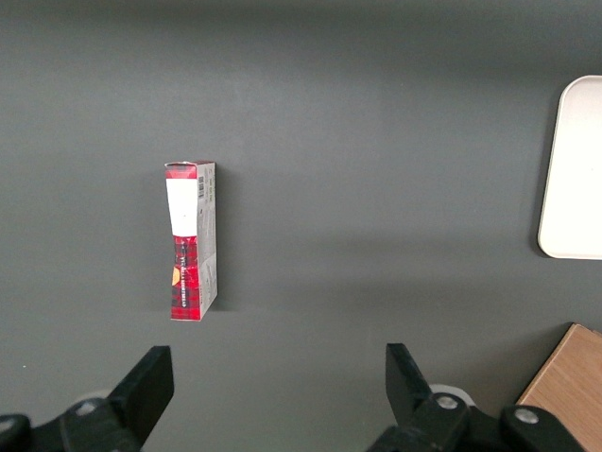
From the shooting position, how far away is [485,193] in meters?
0.538

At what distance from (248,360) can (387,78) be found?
0.474 metres

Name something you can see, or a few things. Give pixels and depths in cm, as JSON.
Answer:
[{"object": "tray", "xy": [575, 168], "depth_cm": 52.9}, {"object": "box", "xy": [191, 240], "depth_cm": 45.4}]

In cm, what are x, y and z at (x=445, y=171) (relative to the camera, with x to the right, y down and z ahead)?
(21.0, -7.9, 53.1)

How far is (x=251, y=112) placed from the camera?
0.516 metres

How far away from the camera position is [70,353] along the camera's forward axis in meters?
0.582

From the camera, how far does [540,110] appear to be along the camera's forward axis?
1.692 ft

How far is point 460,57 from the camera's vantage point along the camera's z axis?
502 millimetres

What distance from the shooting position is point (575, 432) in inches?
19.87

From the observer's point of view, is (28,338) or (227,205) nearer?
(227,205)

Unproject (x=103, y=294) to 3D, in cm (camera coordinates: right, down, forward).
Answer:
(-30.5, 10.6, 56.4)

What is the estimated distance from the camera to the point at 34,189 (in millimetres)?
533

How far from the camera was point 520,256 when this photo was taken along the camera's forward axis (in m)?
0.556

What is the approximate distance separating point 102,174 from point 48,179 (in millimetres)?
79

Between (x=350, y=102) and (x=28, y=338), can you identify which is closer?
(x=350, y=102)

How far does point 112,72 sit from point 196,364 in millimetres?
451

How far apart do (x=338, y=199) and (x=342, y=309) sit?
0.173m

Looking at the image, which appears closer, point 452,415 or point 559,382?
point 452,415
